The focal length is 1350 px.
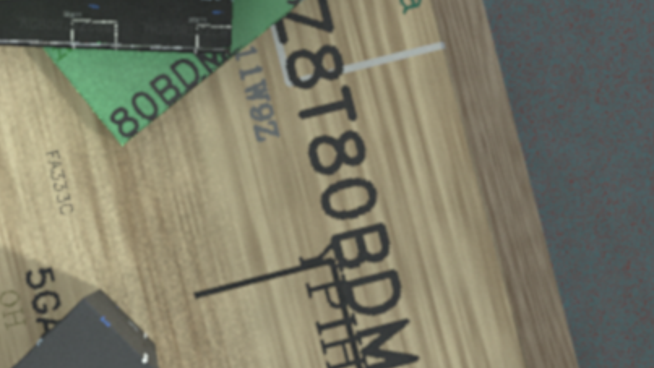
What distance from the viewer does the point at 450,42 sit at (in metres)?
1.370

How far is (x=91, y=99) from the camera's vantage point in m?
0.624

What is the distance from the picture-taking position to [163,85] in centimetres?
62.9

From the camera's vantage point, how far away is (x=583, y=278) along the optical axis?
50.53 inches
